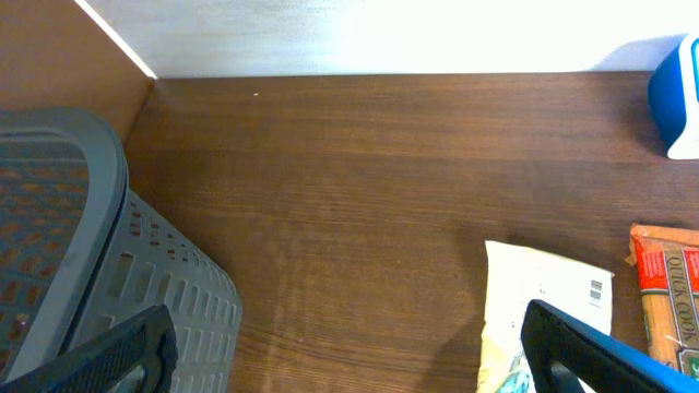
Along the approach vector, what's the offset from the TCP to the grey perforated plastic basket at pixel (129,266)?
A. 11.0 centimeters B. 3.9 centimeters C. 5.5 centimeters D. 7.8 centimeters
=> A
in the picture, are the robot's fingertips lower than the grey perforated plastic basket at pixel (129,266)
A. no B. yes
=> B
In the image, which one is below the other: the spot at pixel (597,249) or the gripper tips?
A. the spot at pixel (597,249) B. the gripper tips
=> B
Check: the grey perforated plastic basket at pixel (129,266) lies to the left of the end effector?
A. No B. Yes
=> B
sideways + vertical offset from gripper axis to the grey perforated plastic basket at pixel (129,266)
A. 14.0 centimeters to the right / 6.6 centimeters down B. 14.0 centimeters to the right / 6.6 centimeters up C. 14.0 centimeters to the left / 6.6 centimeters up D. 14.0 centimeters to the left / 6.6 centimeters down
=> D
